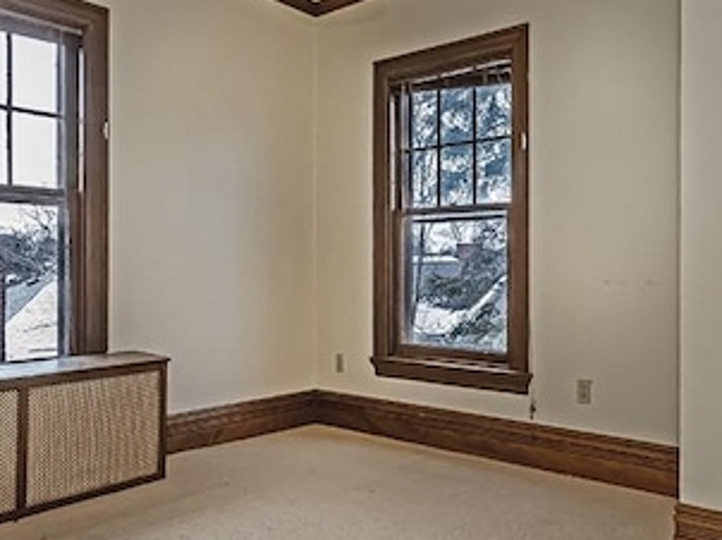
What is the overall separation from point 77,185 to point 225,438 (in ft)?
5.38

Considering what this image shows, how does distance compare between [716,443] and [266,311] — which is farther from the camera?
[266,311]

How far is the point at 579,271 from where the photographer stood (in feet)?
12.8

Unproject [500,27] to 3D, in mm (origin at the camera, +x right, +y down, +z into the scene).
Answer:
(764, -1317, 4195)

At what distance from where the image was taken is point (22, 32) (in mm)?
3791

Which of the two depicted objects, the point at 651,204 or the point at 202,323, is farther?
the point at 202,323

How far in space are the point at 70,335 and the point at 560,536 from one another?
2.50 metres

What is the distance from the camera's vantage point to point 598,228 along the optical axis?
12.5ft

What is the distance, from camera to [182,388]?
437cm

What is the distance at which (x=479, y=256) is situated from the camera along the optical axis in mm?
4386

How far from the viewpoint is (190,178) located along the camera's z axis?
443 cm

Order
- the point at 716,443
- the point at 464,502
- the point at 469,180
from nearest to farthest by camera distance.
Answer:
the point at 716,443 → the point at 464,502 → the point at 469,180

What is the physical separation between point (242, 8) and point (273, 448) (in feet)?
8.50

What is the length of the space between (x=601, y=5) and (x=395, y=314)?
207 cm

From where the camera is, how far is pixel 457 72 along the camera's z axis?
4461mm

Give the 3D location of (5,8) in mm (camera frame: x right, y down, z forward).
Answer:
(-1627, -1207, 3666)

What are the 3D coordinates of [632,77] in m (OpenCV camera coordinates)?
(1.31, -0.92, 3.68)

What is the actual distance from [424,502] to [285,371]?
1779mm

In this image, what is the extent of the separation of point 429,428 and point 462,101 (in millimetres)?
1891

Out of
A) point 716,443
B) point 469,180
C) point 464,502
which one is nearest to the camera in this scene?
point 716,443

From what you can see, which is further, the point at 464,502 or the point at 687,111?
the point at 464,502

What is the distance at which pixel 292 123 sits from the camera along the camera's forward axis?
198 inches

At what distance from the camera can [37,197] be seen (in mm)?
3840
